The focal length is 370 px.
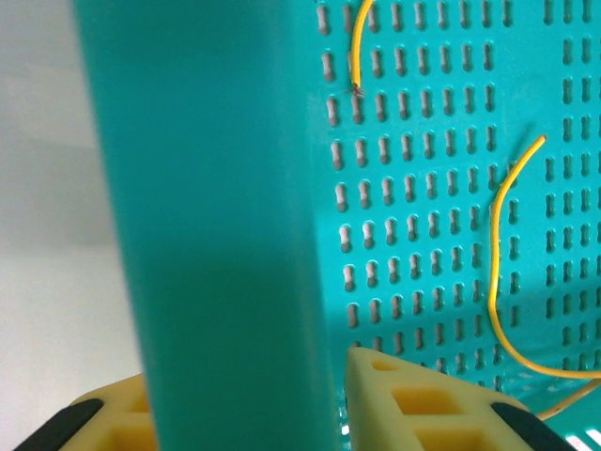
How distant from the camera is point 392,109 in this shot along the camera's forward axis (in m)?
0.131

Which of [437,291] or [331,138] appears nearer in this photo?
[331,138]

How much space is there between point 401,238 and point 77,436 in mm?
114

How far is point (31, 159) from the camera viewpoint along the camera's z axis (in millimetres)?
111

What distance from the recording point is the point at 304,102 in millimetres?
123

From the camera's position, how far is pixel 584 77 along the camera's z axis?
5.72 inches

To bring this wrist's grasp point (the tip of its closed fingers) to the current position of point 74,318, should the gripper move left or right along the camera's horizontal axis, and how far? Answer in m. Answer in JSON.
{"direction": "left", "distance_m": 0.073}

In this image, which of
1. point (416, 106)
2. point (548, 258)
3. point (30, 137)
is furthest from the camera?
point (548, 258)

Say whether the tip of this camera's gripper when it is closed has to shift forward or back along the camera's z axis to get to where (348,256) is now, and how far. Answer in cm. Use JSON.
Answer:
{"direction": "forward", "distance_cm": 4.1}

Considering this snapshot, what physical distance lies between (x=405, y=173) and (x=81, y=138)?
4.29 inches

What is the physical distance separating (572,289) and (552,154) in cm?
6.0

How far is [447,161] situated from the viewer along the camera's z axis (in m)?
0.138

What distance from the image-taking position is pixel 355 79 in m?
0.125

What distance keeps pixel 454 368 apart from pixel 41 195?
0.163m

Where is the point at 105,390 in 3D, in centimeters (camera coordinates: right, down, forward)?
(-3.5, 3.0, 6.8)

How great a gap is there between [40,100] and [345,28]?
98 millimetres

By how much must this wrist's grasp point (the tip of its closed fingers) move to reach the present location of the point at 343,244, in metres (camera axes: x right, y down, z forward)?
(0.017, -0.028, 0.042)

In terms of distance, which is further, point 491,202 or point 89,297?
point 491,202

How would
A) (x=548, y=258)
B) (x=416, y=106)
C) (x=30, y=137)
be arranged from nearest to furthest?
1. (x=30, y=137)
2. (x=416, y=106)
3. (x=548, y=258)

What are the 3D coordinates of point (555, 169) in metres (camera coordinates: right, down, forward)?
(0.106, -0.024, 0.148)

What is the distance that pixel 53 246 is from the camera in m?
0.115

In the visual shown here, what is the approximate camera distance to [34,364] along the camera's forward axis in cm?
11.9

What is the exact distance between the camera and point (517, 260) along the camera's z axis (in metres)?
0.150

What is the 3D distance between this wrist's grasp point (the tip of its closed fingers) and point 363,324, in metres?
0.052

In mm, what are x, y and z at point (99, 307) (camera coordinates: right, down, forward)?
(-64, 26, 121)

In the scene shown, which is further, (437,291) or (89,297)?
(437,291)

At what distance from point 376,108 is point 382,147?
1.4 cm
